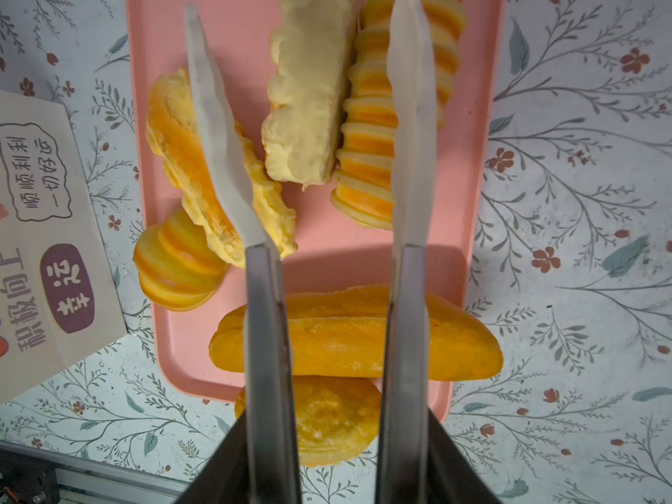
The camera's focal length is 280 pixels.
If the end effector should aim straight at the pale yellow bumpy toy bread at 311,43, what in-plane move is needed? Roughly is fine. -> Left by 0 in and up by 4 in.
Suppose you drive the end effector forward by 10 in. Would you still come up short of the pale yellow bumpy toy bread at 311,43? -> No.
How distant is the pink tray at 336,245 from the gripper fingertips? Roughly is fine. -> ~6 in.
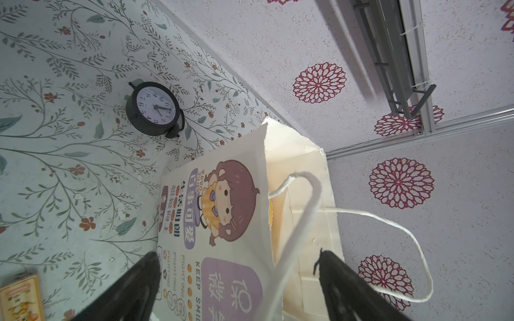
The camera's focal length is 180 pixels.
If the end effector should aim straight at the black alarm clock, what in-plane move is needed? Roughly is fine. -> Left by 6 in and up by 1 in.
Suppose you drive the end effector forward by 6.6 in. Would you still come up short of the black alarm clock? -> Yes.
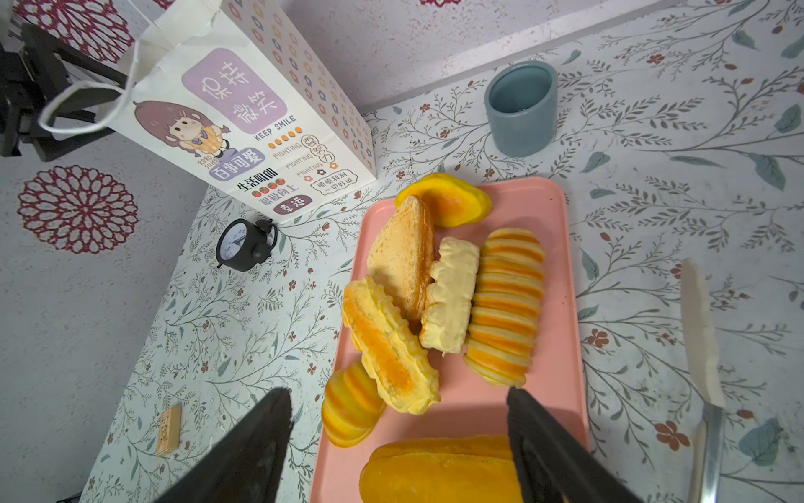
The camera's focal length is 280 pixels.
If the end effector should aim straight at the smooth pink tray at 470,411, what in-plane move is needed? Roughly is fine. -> Right by 3 in and down by 7 in.
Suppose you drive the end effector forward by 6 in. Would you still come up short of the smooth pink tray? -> No.
